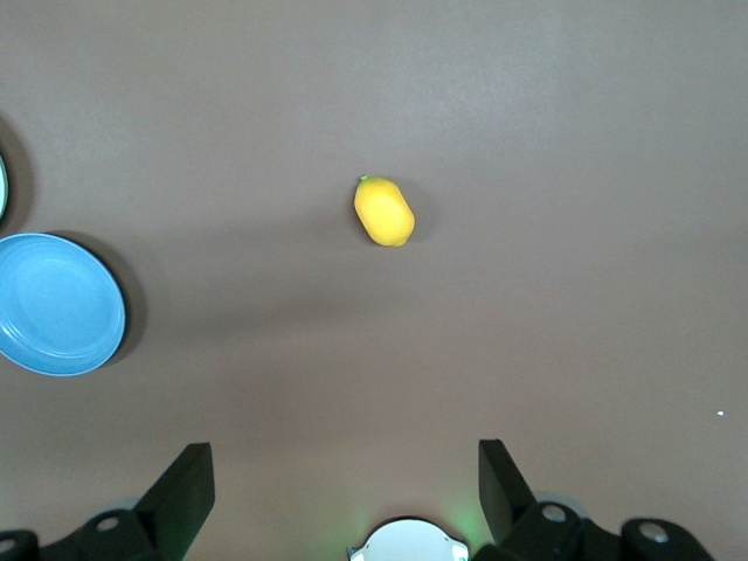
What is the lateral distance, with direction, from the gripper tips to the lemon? 2.1 centimetres right.
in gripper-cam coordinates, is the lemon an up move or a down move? Up.
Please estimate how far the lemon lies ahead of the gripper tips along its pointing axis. 35.8 centimetres.
